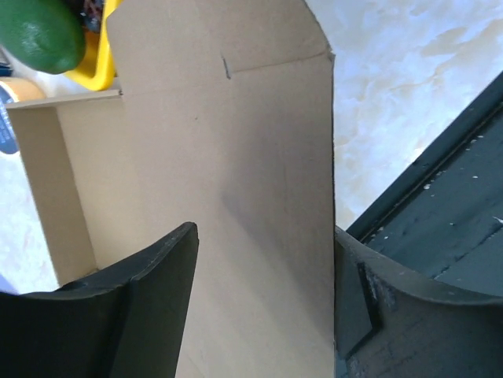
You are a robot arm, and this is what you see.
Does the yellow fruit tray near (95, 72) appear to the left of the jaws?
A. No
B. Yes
B
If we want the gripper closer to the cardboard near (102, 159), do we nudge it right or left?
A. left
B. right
A
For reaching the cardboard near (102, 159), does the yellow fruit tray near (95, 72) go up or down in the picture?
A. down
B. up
A
